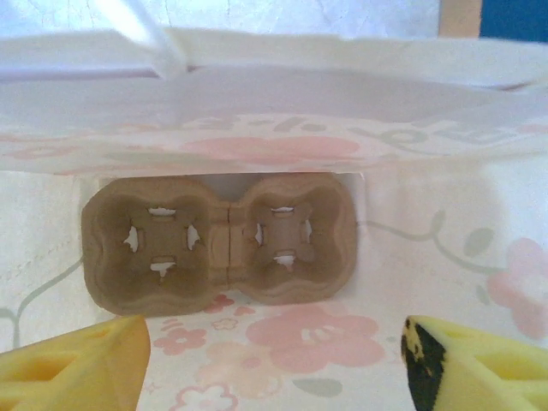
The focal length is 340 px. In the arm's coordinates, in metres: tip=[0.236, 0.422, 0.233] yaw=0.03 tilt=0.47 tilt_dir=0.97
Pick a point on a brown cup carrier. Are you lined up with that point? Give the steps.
Brown cup carrier: pixel (280, 244)
Going straight down, the gripper lands at: (207, 234)
Error right in the picture ≈ 0.071 m
Error up in the picture ≈ -0.019 m
Picture right, in the arm's axes = (cos(yaw), sin(yaw)) = (cos(0.03), sin(0.03)) = (1.000, 0.030)
Picture up, in the arm's axes = (-sin(yaw), cos(yaw)) = (-0.030, 1.000)
Move = error right × picture right + error up × picture up = 0.071 × (1.000, 0.030) + (-0.019) × (-0.030, 1.000) = (0.072, -0.017) m
New position = tip + move = (0.236, 0.422) + (0.072, -0.017) = (0.308, 0.405) m
Length of the move = √(0.072² + (-0.017)²) = 0.074 m
Lined up (within 0.02 m)? 0.074 ≥ 0.02, so no
